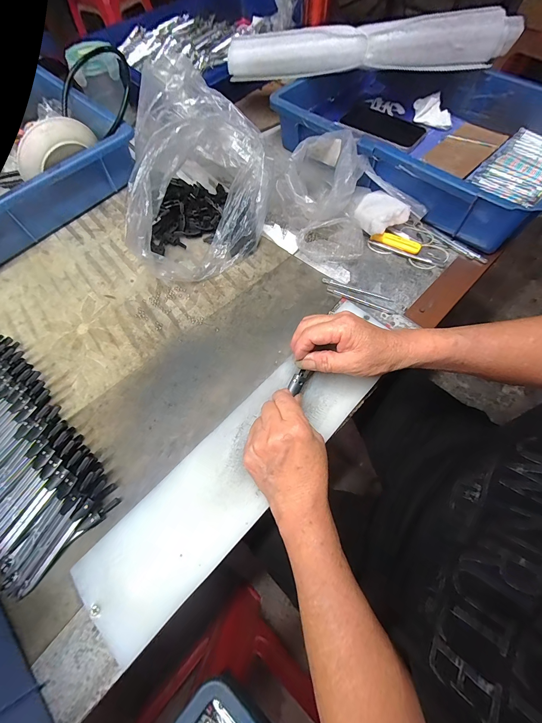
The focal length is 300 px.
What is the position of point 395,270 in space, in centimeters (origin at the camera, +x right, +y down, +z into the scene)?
(17.1, -12.5, 40.8)

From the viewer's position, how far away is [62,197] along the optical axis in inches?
17.10

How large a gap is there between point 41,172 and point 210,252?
24.5 centimetres

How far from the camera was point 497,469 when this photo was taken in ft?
0.727

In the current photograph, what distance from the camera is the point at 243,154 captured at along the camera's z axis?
1.231ft

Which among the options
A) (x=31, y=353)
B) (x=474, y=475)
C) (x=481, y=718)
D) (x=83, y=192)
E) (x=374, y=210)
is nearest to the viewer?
(x=481, y=718)

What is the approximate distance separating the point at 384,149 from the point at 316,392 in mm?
338

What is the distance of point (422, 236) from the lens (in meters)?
0.430

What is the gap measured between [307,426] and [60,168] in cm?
47.1

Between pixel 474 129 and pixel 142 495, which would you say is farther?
pixel 474 129

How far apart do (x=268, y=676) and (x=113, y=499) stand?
531 mm

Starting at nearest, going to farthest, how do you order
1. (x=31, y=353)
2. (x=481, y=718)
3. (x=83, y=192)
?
(x=481, y=718) < (x=31, y=353) < (x=83, y=192)

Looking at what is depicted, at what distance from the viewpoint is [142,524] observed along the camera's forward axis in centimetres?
28.1

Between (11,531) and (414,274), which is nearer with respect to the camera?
(11,531)

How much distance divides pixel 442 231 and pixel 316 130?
0.238 metres

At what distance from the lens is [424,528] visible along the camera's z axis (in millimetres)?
249

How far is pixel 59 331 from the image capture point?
0.387 m

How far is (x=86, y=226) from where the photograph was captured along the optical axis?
0.462 meters

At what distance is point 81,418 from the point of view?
1.105 feet

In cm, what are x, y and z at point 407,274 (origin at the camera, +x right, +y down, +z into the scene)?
(18.5, -11.8, 40.4)

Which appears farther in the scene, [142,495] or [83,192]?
[83,192]

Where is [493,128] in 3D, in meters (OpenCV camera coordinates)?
(0.379, -0.397, 0.507)

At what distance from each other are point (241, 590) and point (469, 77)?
1117 millimetres
